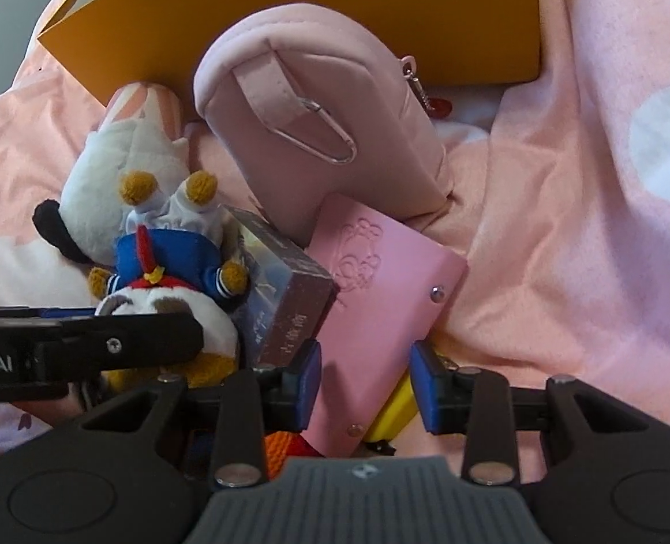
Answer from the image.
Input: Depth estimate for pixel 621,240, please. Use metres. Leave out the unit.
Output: 0.143
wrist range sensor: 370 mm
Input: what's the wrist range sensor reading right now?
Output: the wrist range sensor reads 370 mm.
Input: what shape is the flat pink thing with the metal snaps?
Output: it's a rectangle with rounded corners.
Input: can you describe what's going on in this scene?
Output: a gripper with dark jaws is reaching over a pile of small items on rumpled pink fabric. there are plush toys, a small dark box, a flat pink item with metal snaps and a pink zip pouch. an orange-brown box sits behind them.
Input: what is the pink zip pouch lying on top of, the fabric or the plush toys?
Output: the fabric
